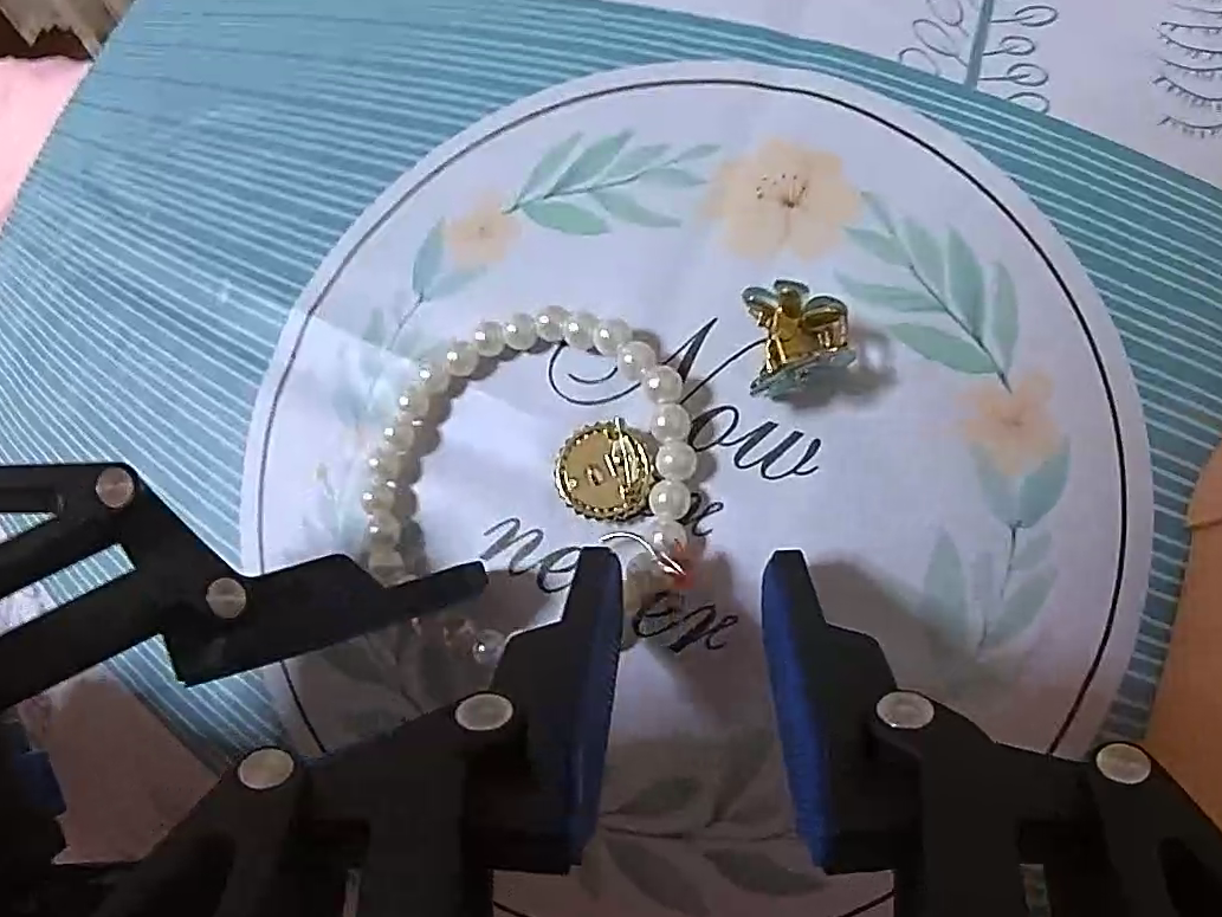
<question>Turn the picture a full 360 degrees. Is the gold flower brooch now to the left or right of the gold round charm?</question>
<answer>Right</answer>
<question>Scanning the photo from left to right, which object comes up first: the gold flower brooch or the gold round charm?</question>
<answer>The gold round charm</answer>
